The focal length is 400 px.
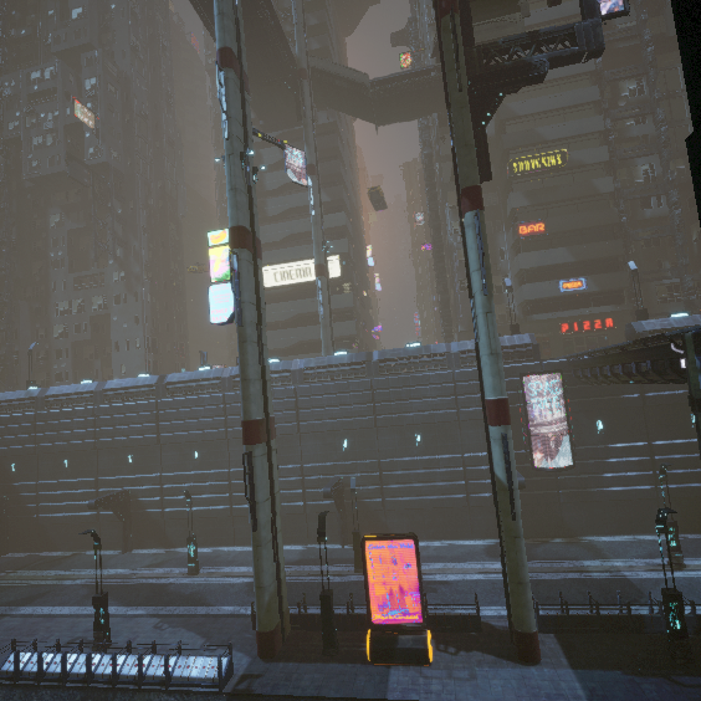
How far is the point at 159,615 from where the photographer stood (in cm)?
2133

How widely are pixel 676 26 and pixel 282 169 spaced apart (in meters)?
48.7

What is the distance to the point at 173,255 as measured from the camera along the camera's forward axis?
58.5 metres

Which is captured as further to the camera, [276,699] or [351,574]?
[351,574]

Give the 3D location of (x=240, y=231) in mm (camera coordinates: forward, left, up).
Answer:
(18697, 5110, 5508)

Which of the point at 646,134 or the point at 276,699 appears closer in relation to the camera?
the point at 276,699

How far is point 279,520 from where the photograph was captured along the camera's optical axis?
1898 cm

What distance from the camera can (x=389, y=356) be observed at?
30282mm

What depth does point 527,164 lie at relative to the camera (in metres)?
38.2

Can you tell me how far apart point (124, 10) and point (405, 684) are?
255 ft

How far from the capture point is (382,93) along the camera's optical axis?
37461mm

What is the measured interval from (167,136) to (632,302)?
6474 cm

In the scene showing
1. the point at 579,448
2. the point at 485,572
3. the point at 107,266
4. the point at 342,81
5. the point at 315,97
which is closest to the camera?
the point at 485,572

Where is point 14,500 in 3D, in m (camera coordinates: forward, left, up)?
(34.69, 29.30, -13.09)

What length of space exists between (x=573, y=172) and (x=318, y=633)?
139 ft

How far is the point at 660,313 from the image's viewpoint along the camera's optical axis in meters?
36.1

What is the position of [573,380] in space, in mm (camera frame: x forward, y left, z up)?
(27090, -15316, -2110)

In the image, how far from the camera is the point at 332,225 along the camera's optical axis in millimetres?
43748

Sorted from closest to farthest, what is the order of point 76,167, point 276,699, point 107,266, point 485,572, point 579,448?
point 276,699 < point 485,572 < point 579,448 < point 76,167 < point 107,266

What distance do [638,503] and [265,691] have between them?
25.0 meters

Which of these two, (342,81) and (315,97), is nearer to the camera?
(342,81)

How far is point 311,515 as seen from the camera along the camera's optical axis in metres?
29.9

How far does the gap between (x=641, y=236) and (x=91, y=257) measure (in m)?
64.4
